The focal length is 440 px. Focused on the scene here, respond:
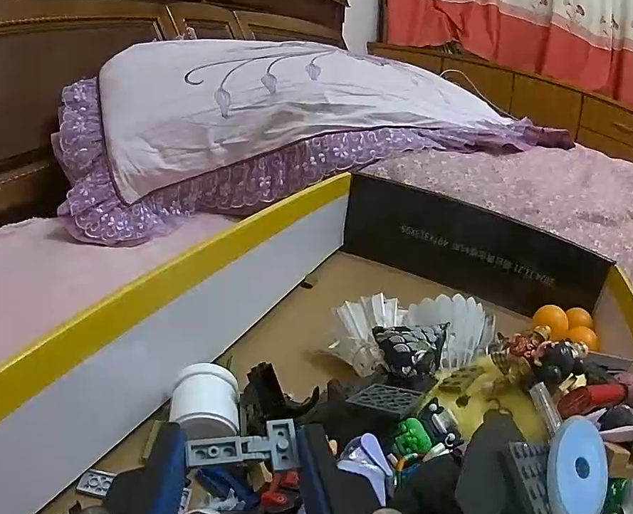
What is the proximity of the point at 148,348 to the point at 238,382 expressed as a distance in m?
0.081

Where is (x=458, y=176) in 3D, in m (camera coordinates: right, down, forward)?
(0.169, -0.097, 0.492)

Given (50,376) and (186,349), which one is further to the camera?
(186,349)

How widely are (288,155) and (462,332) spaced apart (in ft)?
1.045

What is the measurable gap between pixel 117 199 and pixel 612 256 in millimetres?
566

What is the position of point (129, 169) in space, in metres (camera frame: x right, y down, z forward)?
(-0.206, -0.105, 0.457)

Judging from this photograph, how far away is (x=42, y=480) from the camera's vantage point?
0.541 ft

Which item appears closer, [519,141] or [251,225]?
[251,225]

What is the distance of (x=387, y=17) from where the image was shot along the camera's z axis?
218.2cm

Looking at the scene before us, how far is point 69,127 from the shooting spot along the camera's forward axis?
0.470 m

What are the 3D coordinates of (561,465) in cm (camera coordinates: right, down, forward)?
(9.3, 6.9, 12.7)

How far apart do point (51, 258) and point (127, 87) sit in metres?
0.264

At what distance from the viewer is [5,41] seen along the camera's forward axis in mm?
475

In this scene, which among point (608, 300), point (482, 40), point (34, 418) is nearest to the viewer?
point (34, 418)

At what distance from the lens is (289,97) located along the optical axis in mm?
519

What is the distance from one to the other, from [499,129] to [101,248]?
1.873 ft

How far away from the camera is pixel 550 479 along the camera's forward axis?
0.123m

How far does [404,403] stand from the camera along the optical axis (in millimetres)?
205

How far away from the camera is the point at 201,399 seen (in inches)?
8.63

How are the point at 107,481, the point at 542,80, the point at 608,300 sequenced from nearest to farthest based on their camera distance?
the point at 107,481, the point at 608,300, the point at 542,80

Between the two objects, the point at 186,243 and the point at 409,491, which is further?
the point at 186,243

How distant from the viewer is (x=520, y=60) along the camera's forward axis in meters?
2.129

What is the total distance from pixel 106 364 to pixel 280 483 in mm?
117
